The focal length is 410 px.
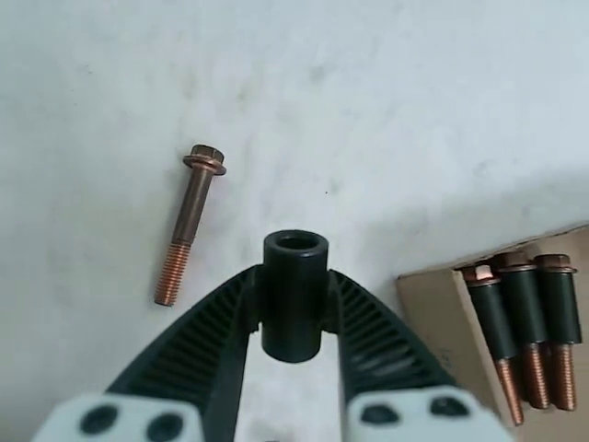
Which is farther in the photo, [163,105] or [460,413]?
[163,105]

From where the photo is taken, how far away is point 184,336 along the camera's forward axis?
3.91 inches

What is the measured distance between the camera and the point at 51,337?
17.9 centimetres

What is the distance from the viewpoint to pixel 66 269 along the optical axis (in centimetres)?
18.7

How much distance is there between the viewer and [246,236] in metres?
0.204

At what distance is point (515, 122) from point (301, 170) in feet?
0.454

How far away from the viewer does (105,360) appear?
0.591 feet

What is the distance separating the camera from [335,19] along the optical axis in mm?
247

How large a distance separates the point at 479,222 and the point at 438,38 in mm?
118

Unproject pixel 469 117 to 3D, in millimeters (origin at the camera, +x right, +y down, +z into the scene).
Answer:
(99, -62, 247)

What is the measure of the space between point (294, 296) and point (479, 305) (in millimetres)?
111

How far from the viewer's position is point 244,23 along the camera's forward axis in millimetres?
236

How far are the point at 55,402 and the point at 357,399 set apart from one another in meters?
0.154

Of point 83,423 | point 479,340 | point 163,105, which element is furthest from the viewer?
point 163,105

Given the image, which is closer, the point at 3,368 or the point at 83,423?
the point at 83,423

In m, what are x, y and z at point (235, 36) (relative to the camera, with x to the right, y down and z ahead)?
(-0.038, -0.103, 0.232)

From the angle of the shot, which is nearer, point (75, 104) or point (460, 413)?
point (460, 413)

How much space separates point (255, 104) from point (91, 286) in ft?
0.396

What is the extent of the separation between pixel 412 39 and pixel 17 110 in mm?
219

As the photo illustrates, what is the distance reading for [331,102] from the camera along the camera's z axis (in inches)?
9.14

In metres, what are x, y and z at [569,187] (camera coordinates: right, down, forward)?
(0.159, -0.020, 0.248)

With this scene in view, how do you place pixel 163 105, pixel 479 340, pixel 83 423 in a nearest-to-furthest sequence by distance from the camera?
pixel 83 423 < pixel 479 340 < pixel 163 105

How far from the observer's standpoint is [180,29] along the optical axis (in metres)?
0.228
